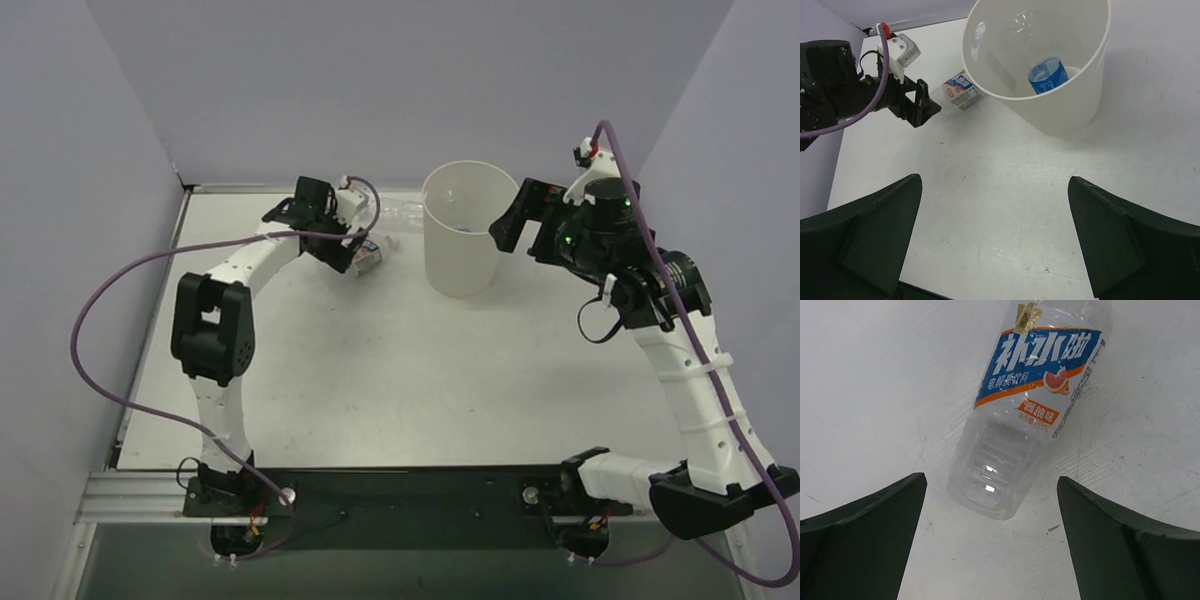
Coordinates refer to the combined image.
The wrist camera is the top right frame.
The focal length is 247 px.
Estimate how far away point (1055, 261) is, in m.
0.465
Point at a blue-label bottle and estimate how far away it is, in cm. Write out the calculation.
Location: (1047, 76)
Opposite edges: (1030, 84), (1064, 66)
Size in the image = sqrt((1064 - 1030)^2 + (84 - 66)^2) = 38 px
Physical size ≈ 6.5 cm
Distance from the camera = focal length * physical size / size in the image = 247 * 6.5 / 38 = 42.2 cm
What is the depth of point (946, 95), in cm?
56.7
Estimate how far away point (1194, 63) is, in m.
0.435
